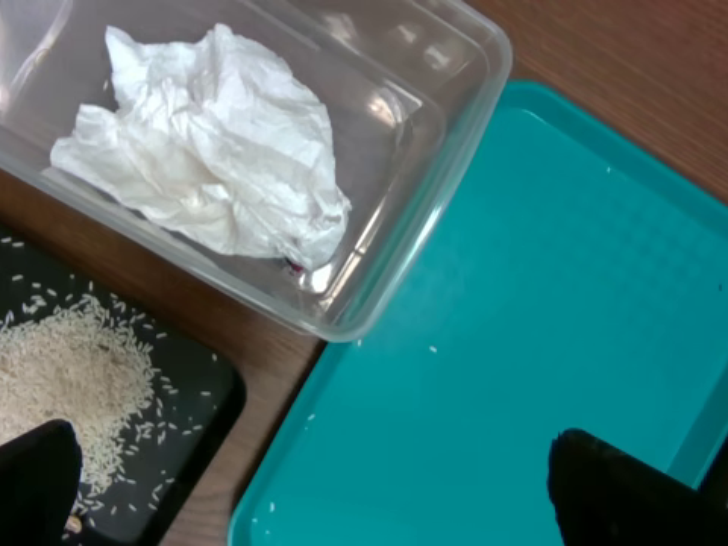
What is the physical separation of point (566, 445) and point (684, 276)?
37.9 cm

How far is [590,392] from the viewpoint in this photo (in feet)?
1.293

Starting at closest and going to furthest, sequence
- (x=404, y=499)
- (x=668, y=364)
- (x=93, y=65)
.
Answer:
(x=93, y=65), (x=404, y=499), (x=668, y=364)

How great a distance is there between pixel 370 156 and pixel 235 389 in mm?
190

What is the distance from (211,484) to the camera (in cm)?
34.1

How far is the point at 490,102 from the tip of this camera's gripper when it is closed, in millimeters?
221

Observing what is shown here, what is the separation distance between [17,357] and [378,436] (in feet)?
0.838

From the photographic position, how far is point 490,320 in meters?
0.376

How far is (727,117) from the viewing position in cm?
41.3

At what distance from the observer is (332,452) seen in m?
0.354

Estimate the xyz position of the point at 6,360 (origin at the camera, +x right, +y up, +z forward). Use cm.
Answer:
(-23.9, -5.8, 30.5)

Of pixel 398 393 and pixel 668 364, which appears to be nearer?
pixel 398 393

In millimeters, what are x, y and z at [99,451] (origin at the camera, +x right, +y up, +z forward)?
(-182, -123, 320)

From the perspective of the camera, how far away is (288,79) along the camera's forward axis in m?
0.307

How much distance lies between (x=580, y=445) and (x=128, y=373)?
0.309 meters

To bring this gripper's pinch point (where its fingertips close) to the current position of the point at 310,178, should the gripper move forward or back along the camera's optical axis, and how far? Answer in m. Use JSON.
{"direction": "forward", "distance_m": 0.197}

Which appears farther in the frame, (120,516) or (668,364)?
(668,364)

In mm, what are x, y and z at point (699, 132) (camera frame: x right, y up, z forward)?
(261, 110, 409)

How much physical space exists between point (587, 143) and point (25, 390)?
438 mm

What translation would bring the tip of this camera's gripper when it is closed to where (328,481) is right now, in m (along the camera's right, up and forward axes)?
(-0.016, -0.117, 0.260)

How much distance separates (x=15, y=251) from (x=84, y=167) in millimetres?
89

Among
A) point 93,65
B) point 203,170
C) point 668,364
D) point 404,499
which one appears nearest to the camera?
point 203,170

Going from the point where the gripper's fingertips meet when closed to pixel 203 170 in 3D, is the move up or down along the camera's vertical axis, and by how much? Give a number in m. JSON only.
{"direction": "up", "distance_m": 0.094}

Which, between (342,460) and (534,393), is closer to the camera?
(342,460)

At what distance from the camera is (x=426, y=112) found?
0.356 meters

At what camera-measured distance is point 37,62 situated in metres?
0.305

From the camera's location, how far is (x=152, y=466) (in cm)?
32.9
